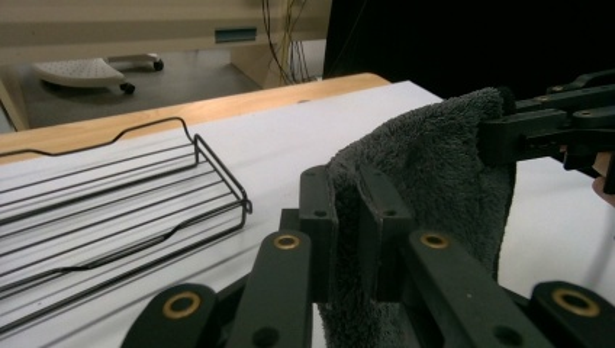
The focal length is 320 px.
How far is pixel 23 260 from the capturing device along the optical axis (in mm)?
248

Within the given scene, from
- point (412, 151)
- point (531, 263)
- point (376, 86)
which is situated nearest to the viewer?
point (412, 151)

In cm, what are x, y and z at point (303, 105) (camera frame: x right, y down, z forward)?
(-0.7, -11.5, 52.4)

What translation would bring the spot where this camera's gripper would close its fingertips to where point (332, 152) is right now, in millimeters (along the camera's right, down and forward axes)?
(24, -36, 314)

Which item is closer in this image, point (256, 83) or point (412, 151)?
point (412, 151)

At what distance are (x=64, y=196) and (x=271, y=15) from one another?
4.912 ft

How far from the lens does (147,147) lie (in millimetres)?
378

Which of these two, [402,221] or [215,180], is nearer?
[402,221]

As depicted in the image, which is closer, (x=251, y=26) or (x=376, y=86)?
(x=376, y=86)

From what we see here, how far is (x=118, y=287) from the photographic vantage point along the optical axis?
0.242 metres

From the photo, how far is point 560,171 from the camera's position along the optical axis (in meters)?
0.473

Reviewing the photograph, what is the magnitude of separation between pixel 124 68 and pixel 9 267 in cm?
196.4

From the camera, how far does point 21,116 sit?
46.40 inches

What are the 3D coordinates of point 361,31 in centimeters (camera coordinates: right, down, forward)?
(26.0, -69.2, 151.5)

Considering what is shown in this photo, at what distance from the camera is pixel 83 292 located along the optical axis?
234 mm

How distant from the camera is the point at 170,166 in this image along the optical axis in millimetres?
359

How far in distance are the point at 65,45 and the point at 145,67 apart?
2.690ft

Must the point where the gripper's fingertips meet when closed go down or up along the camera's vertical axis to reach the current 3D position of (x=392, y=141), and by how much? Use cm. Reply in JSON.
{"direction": "up", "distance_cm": 2.2}

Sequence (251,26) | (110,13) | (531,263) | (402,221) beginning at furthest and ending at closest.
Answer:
1. (251,26)
2. (110,13)
3. (531,263)
4. (402,221)

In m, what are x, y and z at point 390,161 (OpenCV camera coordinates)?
(0.036, -0.005, 0.136)

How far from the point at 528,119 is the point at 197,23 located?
149.5cm

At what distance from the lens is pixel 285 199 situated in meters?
0.344

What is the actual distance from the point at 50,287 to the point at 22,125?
130.6 cm

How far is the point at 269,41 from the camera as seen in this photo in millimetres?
1645

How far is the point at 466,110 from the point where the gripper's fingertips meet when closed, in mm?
92

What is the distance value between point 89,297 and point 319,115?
1.237 feet

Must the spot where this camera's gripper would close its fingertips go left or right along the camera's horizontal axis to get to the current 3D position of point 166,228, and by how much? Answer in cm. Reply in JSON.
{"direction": "left", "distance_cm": 14.1}
